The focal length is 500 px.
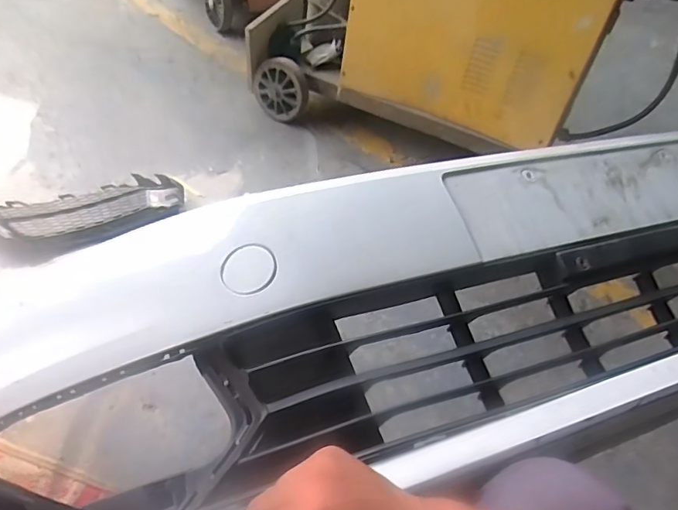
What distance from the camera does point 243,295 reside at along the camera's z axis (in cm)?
45.8

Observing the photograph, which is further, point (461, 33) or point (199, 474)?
point (461, 33)

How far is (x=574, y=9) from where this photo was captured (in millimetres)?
1092

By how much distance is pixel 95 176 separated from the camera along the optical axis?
51.17 inches

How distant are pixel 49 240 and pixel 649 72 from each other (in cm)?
136.3

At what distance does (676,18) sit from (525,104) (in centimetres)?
31.2

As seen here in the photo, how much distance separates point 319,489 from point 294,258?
0.785ft

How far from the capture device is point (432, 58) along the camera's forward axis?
1.365m

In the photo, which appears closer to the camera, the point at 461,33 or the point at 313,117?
the point at 461,33

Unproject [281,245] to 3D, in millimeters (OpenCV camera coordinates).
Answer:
(-54, -8, 468)

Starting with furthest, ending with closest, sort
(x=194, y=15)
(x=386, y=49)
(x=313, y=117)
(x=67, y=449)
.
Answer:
1. (x=194, y=15)
2. (x=313, y=117)
3. (x=386, y=49)
4. (x=67, y=449)

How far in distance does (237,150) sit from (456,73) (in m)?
0.629

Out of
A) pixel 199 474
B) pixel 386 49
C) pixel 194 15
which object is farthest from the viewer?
pixel 194 15

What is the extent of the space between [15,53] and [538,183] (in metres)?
1.841

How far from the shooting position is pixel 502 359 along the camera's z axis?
59.5 cm

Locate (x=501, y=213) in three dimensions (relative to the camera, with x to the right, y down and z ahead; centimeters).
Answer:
(17.0, -4.2, 54.6)

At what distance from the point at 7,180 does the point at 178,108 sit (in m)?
0.547

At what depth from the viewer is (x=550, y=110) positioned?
49.59 inches

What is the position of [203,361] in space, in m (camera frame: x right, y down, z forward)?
(-0.129, 0.102, 0.468)

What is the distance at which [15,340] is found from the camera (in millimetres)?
583

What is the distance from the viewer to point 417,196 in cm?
52.8

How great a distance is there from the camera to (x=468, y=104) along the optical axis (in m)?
1.350

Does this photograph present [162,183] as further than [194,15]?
No
